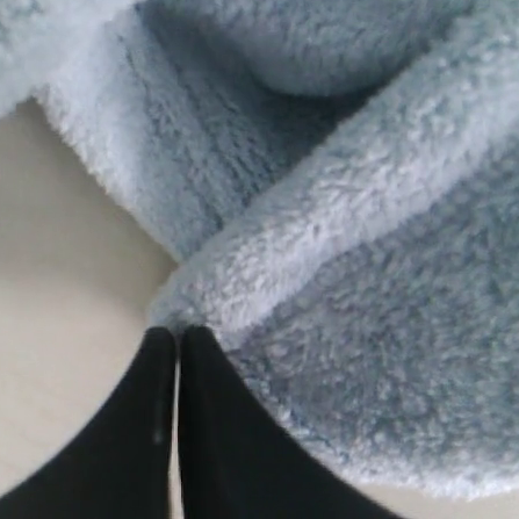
Relative to the hand, does the light-blue fluffy towel at 328,132 fall on the left or right? -> Hmm, right.
For the gripper to line up with the light-blue fluffy towel at 328,132, what vertical move in the end effector's frame is needed? -> 4.7 cm up relative to the gripper axis.
Along the direction of approach, how far does the light-blue fluffy towel at 328,132 lie ahead of the tips? -> Approx. 1.3 cm.
